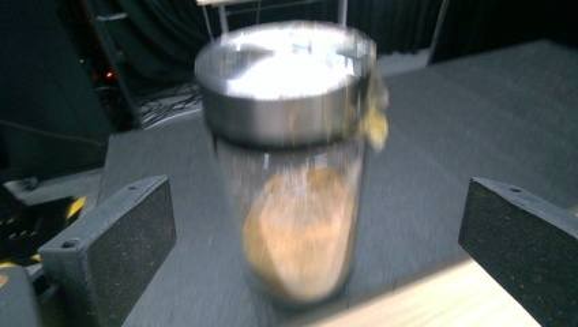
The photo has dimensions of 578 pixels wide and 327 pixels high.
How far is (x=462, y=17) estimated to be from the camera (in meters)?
1.431

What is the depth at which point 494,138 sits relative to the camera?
246 mm

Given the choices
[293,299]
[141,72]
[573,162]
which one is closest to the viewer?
[293,299]

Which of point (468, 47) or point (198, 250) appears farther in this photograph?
point (468, 47)

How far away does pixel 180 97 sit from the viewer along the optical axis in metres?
2.013

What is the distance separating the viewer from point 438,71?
0.344 m

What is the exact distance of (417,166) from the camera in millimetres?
227

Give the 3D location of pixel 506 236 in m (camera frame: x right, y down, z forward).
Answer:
(0.057, 0.019, 0.077)

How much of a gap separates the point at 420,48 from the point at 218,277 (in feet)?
9.021

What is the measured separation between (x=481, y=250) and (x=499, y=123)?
22.7 cm

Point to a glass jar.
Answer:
(300, 205)

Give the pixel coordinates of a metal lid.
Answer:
[285, 113]

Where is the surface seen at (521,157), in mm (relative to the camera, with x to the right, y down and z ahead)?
(179, -5, 226)

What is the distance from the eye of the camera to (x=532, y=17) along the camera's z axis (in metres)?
1.276

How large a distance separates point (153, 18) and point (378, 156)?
1818mm

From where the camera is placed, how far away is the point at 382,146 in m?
0.246

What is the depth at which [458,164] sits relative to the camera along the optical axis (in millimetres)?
227

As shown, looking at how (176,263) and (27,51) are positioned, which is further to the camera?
(27,51)

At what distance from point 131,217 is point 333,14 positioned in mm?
2203
